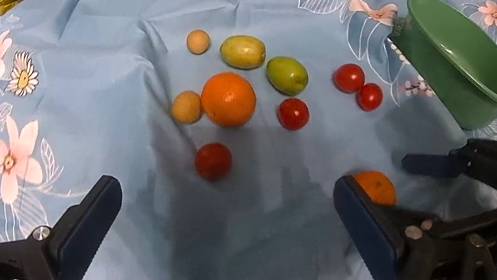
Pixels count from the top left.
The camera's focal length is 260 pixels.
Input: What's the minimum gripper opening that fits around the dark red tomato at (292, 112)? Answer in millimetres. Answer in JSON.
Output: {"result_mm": 27}
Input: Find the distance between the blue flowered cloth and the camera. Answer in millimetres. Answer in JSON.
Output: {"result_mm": 137}
